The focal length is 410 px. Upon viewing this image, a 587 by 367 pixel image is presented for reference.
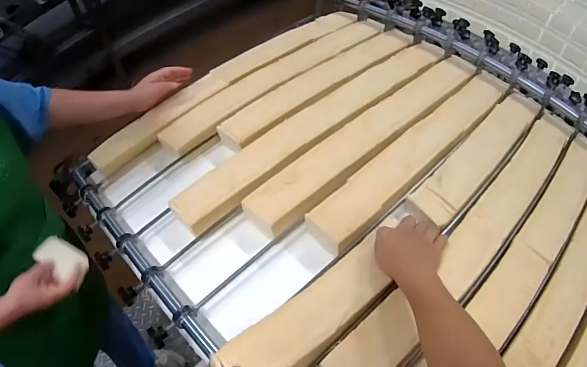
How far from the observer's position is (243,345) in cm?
46.5

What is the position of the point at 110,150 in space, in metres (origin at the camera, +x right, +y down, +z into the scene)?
(-0.387, -0.086, 0.807)

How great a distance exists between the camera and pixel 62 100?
767 mm

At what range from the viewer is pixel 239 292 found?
606 millimetres

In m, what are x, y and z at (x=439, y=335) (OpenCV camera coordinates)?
(0.162, 0.156, 0.397)

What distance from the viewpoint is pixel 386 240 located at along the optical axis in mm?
545

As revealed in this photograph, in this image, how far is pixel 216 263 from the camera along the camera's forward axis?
646mm

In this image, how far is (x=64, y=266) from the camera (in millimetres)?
567

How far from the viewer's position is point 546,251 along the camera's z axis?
556 millimetres

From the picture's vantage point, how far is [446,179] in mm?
667

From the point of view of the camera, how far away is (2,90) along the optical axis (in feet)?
2.150

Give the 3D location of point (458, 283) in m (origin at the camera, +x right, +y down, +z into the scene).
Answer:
(0.240, 0.131, 0.534)
